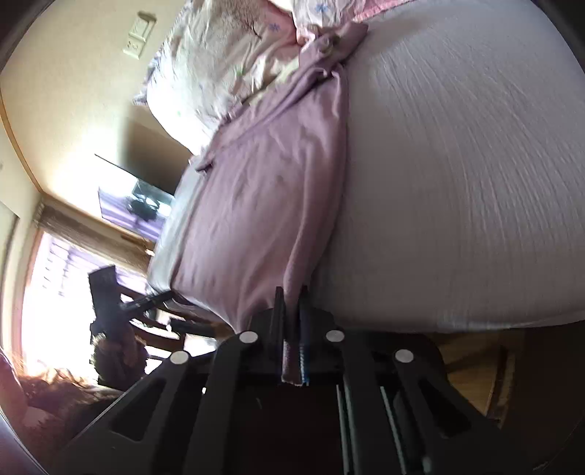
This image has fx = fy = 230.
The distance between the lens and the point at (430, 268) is 0.09 metres.
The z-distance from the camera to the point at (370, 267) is 0.11 metres.
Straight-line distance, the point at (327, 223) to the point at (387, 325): 0.07 metres.
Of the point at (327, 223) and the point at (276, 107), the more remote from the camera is the point at (276, 107).
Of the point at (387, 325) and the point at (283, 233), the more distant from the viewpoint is the point at (283, 233).
